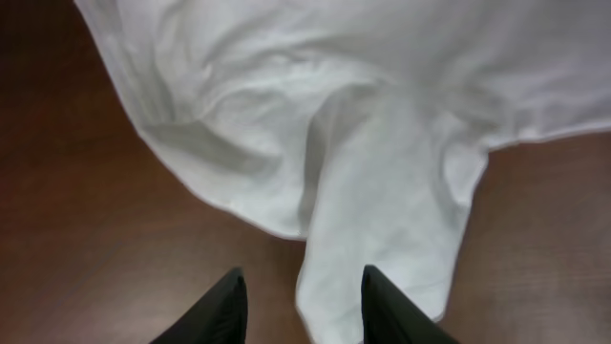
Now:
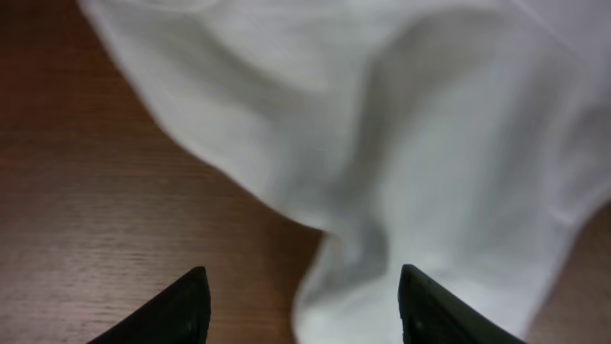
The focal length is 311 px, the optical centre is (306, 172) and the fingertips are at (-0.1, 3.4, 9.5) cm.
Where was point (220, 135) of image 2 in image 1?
[226, 191]
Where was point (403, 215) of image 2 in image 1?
[347, 220]
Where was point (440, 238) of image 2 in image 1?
[371, 231]
